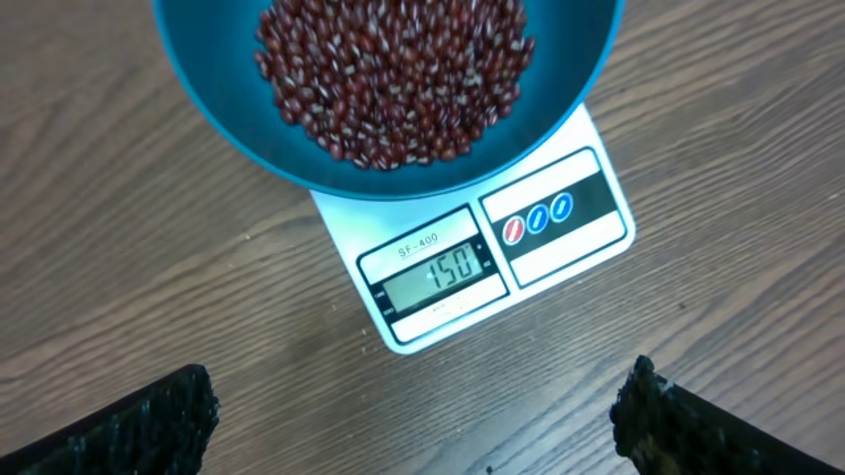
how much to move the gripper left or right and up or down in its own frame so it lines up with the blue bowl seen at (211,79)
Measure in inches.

3.3 in to the left, 2.1 in up.

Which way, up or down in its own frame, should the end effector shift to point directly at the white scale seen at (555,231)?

Down.

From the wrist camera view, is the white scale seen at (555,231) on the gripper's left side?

No.

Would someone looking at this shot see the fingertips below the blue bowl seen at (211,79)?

Yes.

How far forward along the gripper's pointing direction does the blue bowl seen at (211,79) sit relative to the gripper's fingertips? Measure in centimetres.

10.7 cm.

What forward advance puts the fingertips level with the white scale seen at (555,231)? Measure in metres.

0.143 m.

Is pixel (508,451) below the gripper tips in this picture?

Yes.

